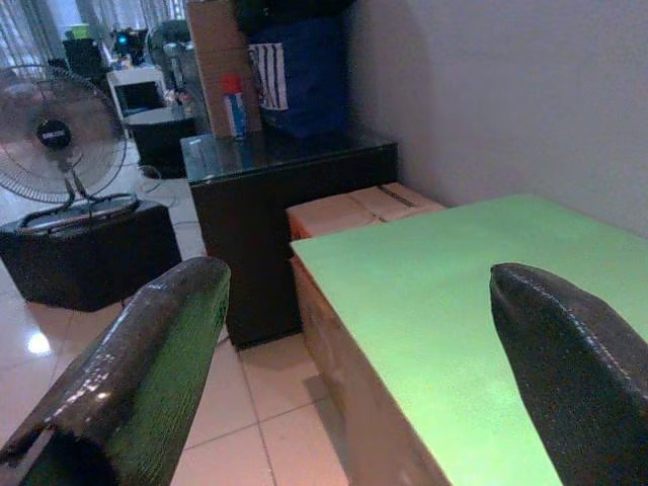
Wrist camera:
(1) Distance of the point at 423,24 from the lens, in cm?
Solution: Roughly 84.8 cm.
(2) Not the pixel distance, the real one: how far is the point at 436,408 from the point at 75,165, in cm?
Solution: I get 132.6 cm.
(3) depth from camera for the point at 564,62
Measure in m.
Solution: It's roughly 0.603 m from the lens.
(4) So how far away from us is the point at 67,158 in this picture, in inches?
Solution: The camera is 48.7 in from the point at 67,158.
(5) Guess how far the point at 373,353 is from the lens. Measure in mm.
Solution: About 407 mm.
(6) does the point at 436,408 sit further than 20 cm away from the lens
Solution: Yes.
